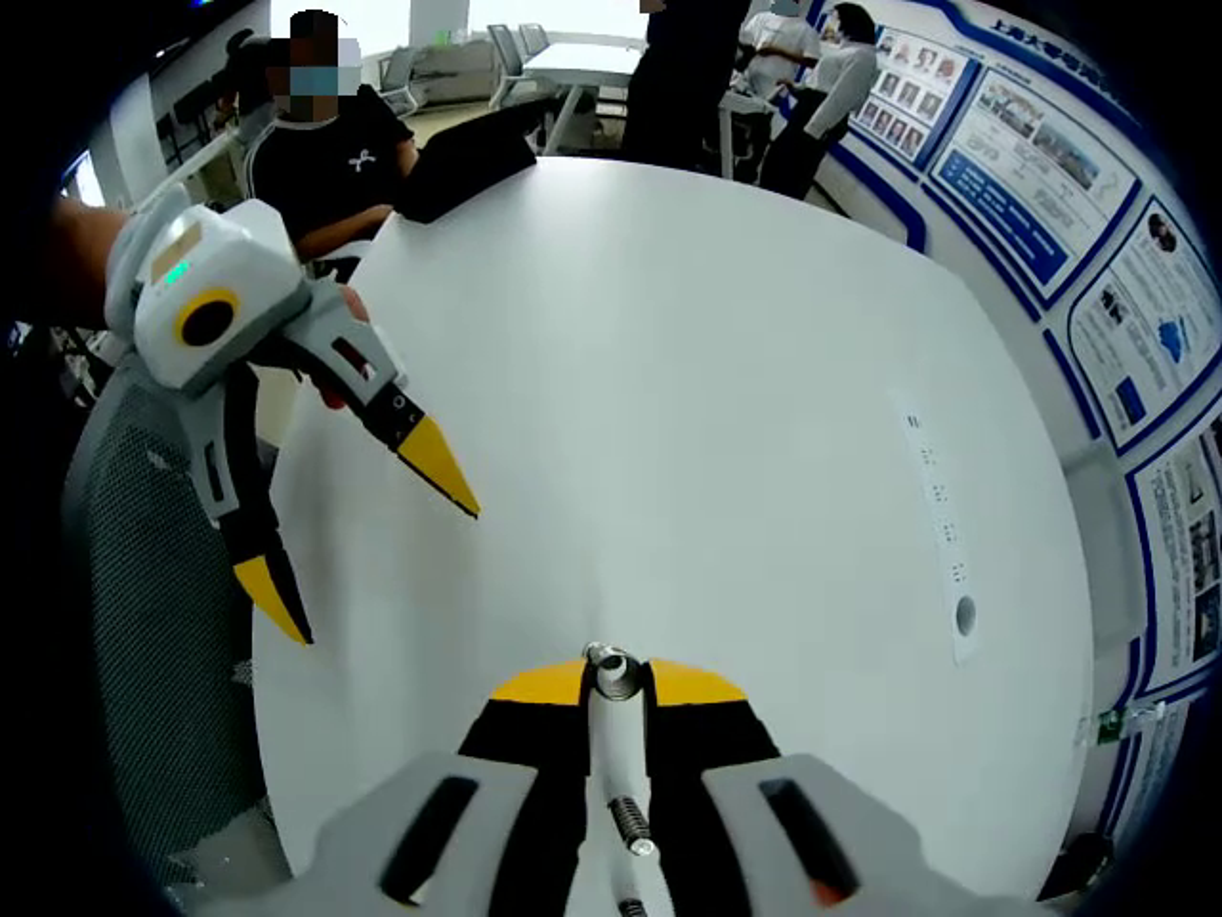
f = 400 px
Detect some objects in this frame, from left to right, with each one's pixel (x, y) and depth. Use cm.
1. black laptop: [463, 161], 34.2 cm
2. white table: [770, 444], 29.7 cm

